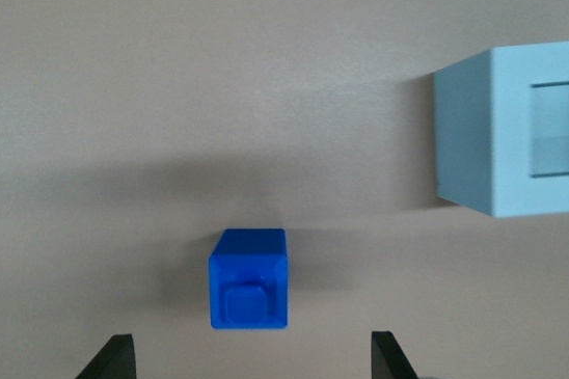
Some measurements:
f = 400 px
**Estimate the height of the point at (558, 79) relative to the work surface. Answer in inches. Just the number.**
3.2

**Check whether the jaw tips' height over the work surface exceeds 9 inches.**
Nope

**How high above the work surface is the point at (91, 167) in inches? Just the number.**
0.0

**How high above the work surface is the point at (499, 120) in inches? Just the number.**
3.2

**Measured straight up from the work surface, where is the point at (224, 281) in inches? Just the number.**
2.8

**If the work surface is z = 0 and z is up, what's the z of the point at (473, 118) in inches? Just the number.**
2.4

